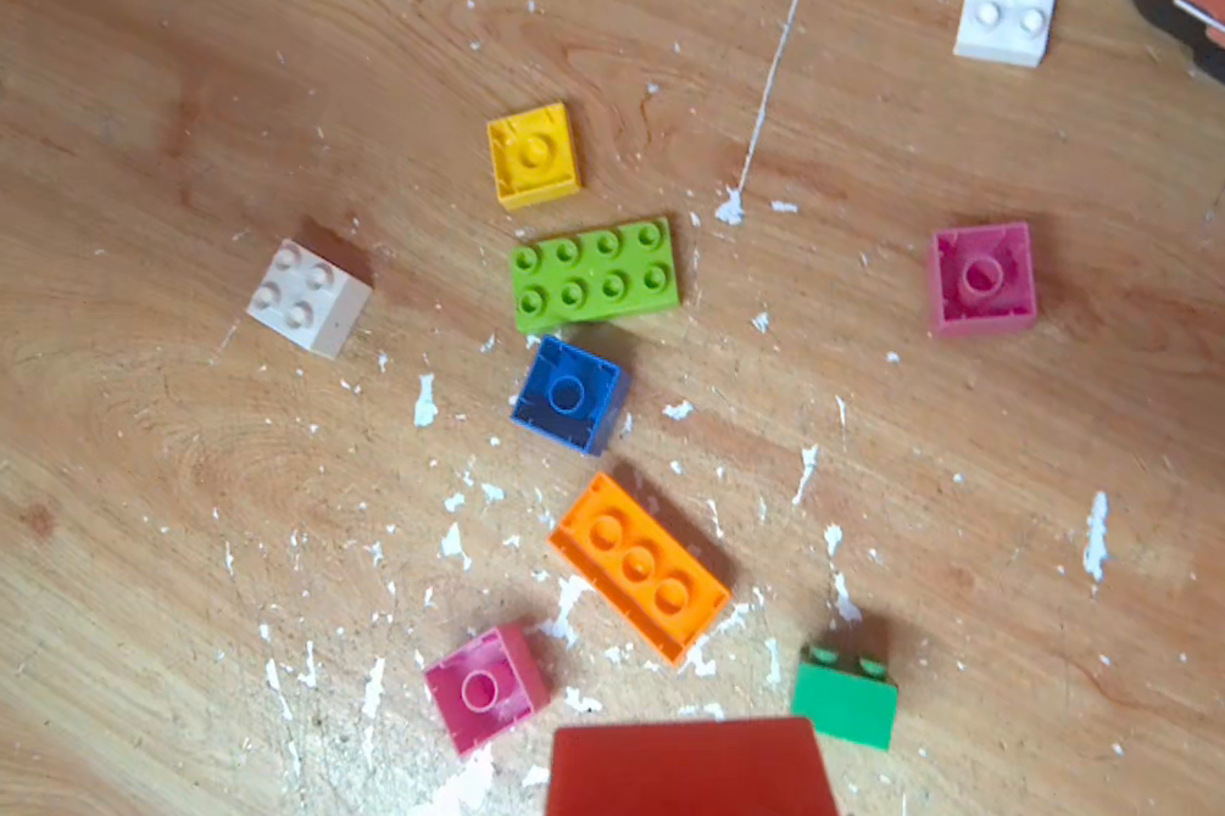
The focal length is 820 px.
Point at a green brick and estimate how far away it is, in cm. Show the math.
Pixel: (600, 274)
Opposite edges: (514, 292), (673, 260)
Span in the image = sqrt((673 - 514)^2 + (292 - 260)^2) = 162 px
Real span ≈ 6.2 cm
Distance from the camera = focal length * real span / span in the image = 820 * 6.2 / 162 = 31.4 cm
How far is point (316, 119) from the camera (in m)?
0.35
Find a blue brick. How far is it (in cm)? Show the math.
Pixel: (575, 386)
Opposite edges: (553, 438), (590, 353)
Span in the image = sqrt((590 - 553)^2 + (438 - 353)^2) = 93 px
Real span ≈ 3.2 cm
Distance from the camera = focal length * real span / span in the image = 820 * 3.2 / 93 = 28.2 cm
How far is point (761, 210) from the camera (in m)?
0.32
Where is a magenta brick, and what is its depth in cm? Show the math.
Pixel: (981, 258)
Opposite edges: (933, 285), (1032, 275)
Span in the image = sqrt((1032 - 933)^2 + (285 - 275)^2) = 100 px
Real span ≈ 3.4 cm
Distance from the camera = focal length * real span / span in the image = 820 * 3.4 / 100 = 27.9 cm
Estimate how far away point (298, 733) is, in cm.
31.7
